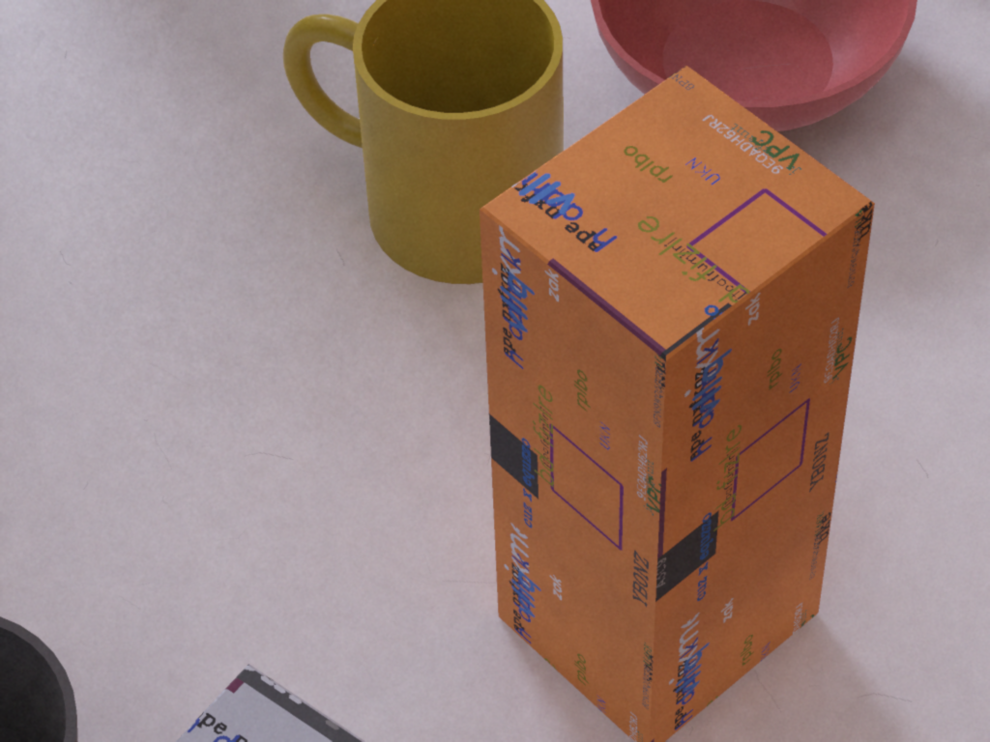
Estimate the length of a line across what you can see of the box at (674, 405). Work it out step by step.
True size ≈ 10.7 cm
Opposite edges: (487, 380), (844, 429)
Size in the image = sqrt((844 - 487)^2 + (429 - 380)^2) = 360 px
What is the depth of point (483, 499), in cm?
86.1
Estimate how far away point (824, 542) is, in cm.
79.4
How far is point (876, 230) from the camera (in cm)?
93.0
